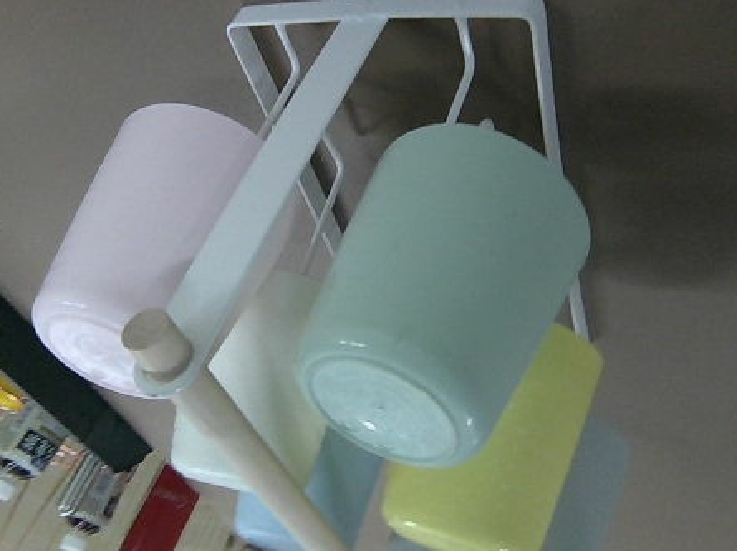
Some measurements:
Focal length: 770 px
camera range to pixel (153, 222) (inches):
9.5
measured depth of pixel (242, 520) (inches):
13.8
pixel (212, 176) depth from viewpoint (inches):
9.9
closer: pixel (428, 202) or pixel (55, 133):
pixel (428, 202)
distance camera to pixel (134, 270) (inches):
9.1
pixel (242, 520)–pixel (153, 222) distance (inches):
6.6
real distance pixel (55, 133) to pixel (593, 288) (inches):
12.5
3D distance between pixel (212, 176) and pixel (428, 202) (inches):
3.1
